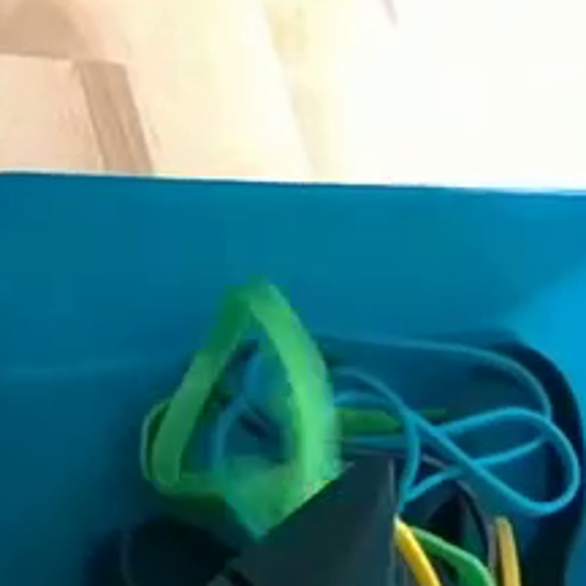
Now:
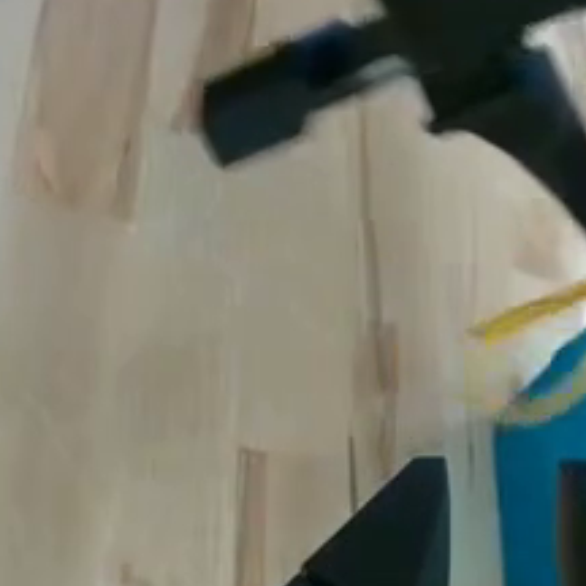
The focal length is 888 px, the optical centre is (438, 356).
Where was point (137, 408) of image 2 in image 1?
out of view
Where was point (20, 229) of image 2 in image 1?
out of view
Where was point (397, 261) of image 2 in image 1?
out of view
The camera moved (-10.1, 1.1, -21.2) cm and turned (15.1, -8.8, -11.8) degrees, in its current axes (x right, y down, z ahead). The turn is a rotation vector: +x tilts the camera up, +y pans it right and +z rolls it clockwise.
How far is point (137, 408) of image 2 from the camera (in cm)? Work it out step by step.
Match in image 1: out of view, so can't triangulate
Estimated depth ≈ 29.5 cm
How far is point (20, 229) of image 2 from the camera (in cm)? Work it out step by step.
Match in image 1: out of view, so can't triangulate
Estimated depth ≈ 29.8 cm
